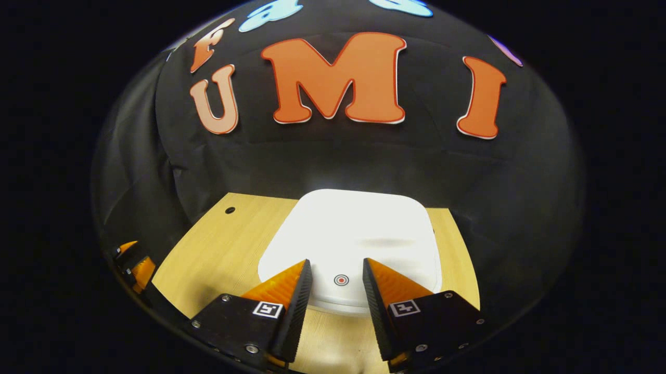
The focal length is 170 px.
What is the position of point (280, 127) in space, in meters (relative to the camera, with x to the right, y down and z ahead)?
(-0.149, -0.200, 0.408)

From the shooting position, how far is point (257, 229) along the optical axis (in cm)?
54.9

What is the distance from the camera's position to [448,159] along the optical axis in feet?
1.239

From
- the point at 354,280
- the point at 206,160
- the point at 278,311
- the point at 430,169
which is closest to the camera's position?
the point at 278,311

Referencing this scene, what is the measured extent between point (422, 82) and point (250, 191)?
0.781 meters

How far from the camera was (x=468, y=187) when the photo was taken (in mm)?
420

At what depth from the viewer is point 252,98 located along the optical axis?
1.136 feet

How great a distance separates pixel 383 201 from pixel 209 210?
0.806m

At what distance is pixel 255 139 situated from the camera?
461 millimetres

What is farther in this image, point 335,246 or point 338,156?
point 338,156

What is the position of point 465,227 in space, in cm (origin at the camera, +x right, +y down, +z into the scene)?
(52.9, 16.5, 49.8)

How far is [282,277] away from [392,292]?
0.081 metres

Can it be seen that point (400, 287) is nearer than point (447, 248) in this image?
Yes

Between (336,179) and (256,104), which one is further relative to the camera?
(336,179)

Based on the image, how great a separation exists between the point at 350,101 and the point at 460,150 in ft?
1.065

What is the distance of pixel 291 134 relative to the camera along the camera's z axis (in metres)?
0.424

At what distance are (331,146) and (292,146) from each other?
0.115m

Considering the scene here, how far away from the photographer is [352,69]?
25.6cm

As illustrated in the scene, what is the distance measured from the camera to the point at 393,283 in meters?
0.095

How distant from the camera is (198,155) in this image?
54.3cm

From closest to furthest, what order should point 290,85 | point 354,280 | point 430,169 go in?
point 354,280 < point 290,85 < point 430,169

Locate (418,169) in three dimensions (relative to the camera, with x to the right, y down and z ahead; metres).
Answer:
(0.240, -0.070, 0.430)

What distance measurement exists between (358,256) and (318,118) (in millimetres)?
354
